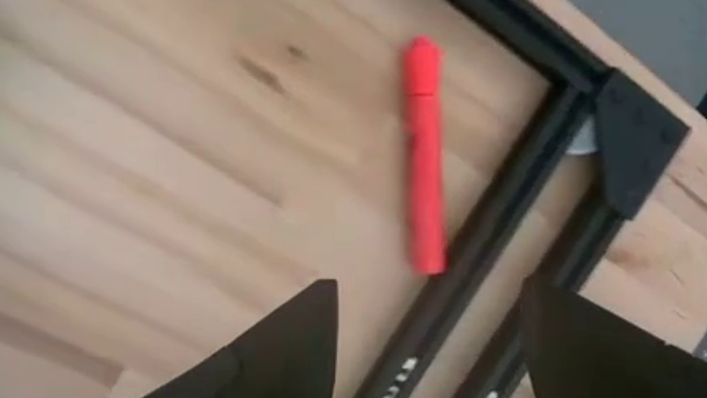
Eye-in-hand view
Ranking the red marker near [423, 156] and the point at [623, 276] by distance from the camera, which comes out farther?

point at [623, 276]

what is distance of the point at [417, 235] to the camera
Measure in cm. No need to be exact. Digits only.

28

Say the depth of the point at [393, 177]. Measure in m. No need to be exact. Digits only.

0.29

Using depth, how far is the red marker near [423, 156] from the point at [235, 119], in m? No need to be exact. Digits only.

0.10

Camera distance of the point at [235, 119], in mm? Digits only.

269

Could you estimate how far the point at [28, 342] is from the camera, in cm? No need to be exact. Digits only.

27

